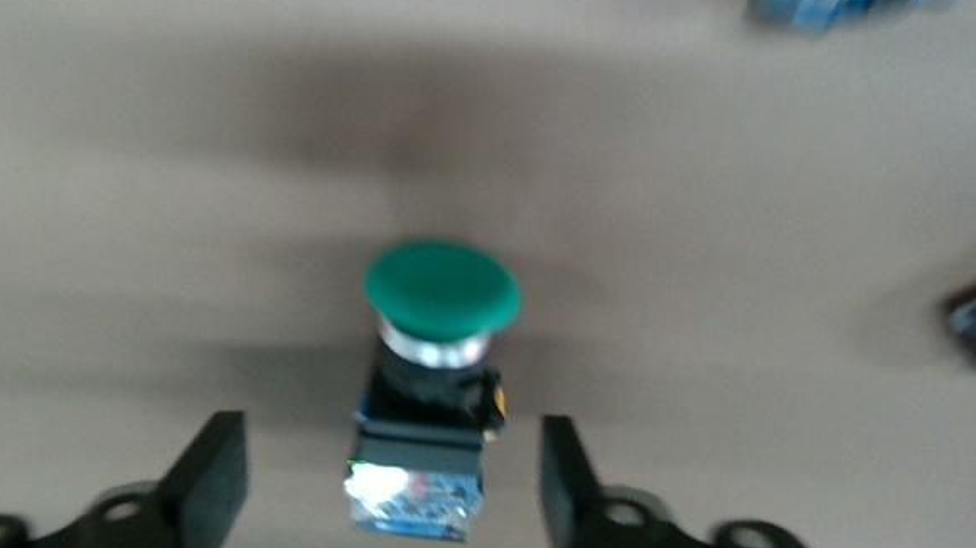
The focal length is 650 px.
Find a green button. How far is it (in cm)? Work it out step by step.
Pixel: (439, 289)
Edges: (366, 291), (518, 291)
Size in the image = 518 - 366 = 152 px
Actual size ≈ 3.8 cm
Distance from the camera = focal length · actual size / size in the image = 650 · 3.8 / 152 = 16.2 cm
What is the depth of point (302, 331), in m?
0.189
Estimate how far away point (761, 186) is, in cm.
17.5
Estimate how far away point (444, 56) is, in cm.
16.2
